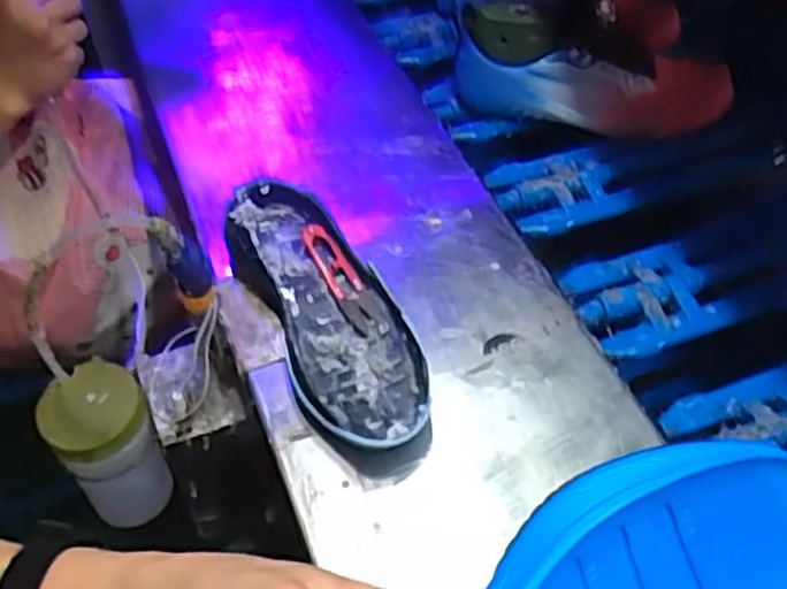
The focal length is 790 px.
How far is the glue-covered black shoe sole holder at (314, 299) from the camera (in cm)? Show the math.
Edges: (260, 181), (400, 444)
True span ~ 21.0 cm
Span in the image = sqrt((400 - 260)**2 + (444 - 181)**2) = 298 px
Distance = focal length * true span / span in the image = 790 * 21.0 / 298 = 55.7 cm
